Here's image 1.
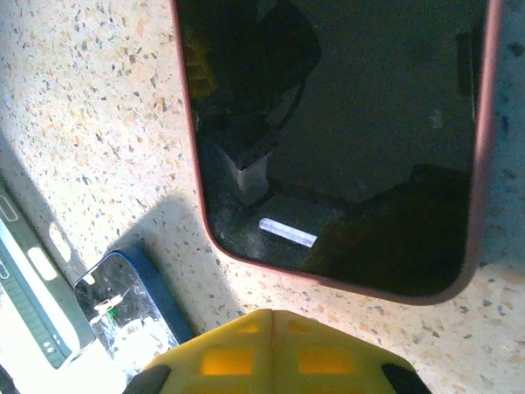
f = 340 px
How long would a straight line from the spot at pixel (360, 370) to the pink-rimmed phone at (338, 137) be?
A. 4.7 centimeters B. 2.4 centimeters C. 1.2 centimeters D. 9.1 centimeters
A.
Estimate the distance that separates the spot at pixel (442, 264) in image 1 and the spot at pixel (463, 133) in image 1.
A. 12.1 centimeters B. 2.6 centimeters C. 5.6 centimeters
B.
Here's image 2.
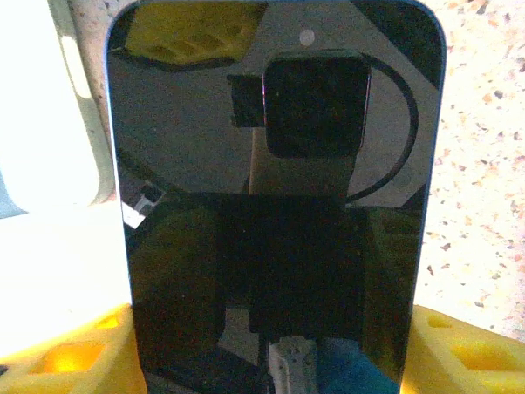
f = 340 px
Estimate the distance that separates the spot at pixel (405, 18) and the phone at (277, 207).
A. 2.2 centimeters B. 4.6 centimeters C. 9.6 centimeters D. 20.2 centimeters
B.
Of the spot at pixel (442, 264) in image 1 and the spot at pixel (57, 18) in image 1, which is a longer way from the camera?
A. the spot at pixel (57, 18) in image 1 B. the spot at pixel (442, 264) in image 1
A.
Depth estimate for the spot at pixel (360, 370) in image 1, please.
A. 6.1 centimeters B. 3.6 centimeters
A.
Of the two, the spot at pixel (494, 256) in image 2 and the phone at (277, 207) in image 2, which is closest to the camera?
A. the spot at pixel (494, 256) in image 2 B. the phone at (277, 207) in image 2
B.
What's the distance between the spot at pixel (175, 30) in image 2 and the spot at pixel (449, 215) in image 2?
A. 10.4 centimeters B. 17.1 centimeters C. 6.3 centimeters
A.
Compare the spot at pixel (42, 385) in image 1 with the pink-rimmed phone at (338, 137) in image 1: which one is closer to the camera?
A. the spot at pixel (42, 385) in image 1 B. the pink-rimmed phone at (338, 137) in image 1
B.
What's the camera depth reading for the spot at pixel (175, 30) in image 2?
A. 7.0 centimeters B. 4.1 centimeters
A.
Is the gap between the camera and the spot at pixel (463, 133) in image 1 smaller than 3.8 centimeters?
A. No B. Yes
A.
